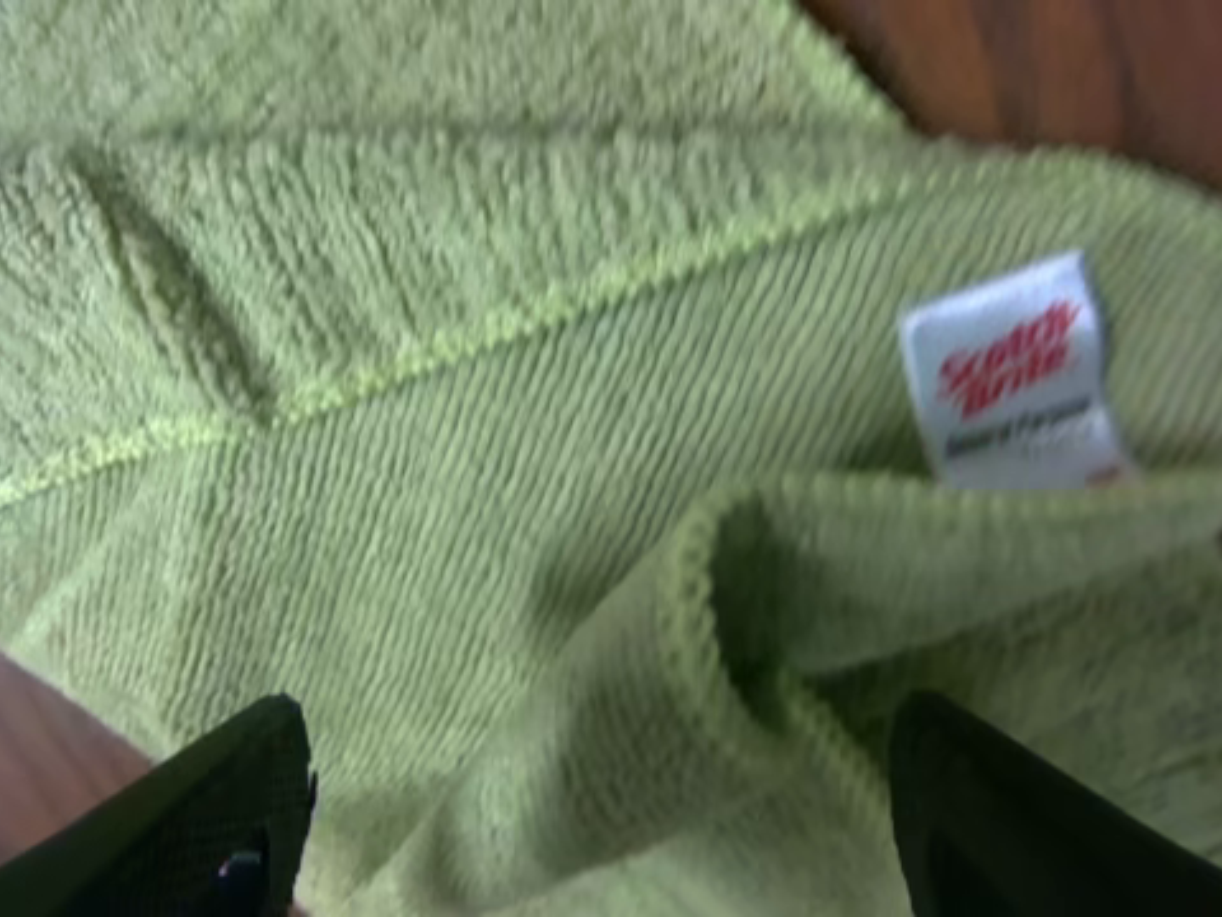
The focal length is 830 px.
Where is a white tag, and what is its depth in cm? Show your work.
Position in the image: (999, 342)
Edge pixels: (915, 409), (1101, 365)
Span in the image = √((1101 − 915)² + (409 − 365)²) = 191 px
True span ≈ 2.2 cm
Distance from the camera = focal length × true span ÷ span in the image = 830 × 2.2 ÷ 191 = 9.6 cm
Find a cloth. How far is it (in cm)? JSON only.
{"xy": [344, 390], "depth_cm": 11.4}
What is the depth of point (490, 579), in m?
0.123
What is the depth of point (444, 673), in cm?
13.1
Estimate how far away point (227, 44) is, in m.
0.112
